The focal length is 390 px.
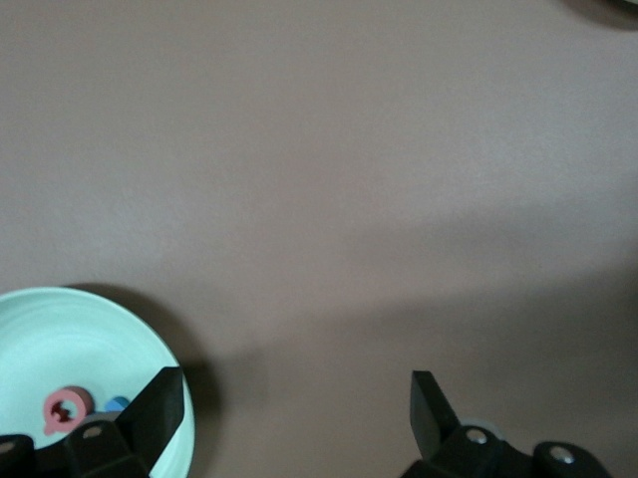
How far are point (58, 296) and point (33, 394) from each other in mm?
86

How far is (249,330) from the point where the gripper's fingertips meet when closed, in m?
0.14

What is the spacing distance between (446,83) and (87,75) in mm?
275

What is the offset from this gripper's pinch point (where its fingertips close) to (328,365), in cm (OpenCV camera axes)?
(1.5, 3.4, 13.8)

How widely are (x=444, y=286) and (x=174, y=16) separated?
0.29 m

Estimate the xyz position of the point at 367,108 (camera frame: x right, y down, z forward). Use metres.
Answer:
(0.035, -0.104, 0.297)

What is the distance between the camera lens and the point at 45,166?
292 mm

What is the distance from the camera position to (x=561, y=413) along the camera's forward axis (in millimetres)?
309

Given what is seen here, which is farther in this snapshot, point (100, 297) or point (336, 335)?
point (336, 335)

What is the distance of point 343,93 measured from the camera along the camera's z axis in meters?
0.30

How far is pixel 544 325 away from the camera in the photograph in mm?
307

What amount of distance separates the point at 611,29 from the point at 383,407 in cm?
34.8

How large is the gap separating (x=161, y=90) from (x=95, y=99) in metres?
0.05

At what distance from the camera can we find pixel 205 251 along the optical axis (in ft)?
0.97

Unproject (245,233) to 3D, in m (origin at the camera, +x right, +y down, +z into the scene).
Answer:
(-0.059, -0.008, 0.298)

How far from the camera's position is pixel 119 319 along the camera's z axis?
0.939ft

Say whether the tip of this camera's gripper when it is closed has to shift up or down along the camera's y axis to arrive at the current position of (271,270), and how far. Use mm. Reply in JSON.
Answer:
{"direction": "up", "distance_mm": 41}

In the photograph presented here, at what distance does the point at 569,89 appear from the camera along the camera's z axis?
0.30 m

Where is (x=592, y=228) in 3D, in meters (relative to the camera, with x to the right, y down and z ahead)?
(0.216, -0.012, 0.306)

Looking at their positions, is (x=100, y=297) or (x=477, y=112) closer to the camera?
(x=100, y=297)

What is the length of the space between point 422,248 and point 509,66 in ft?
0.52

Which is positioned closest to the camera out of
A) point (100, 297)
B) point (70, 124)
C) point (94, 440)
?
point (94, 440)

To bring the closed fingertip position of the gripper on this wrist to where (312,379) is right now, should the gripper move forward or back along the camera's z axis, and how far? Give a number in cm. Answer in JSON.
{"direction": "forward", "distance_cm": 13.8}

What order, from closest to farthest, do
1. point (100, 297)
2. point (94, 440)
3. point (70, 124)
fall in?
point (94, 440)
point (100, 297)
point (70, 124)

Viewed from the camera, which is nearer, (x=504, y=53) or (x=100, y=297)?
(x=100, y=297)

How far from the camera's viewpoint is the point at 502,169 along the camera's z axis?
11.90 inches

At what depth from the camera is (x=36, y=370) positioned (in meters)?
0.29
